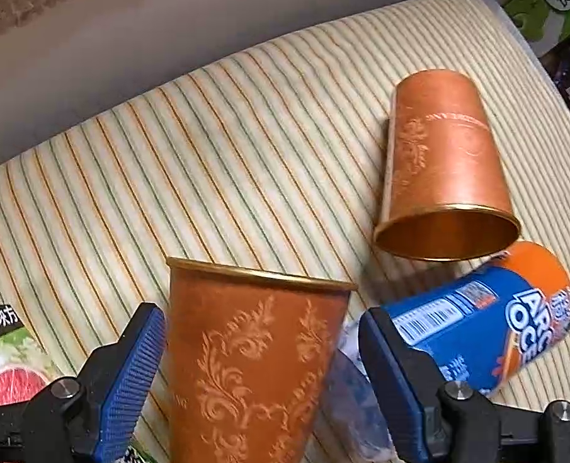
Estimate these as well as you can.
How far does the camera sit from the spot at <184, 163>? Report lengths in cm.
18.8 centimeters
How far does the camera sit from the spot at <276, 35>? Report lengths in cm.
25.5 centimeters
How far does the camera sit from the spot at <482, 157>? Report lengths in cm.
15.4 centimeters
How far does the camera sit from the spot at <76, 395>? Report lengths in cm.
6.7 centimeters
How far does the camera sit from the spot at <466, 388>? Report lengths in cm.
7.8 centimeters
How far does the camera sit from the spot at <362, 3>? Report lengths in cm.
29.2 centimeters
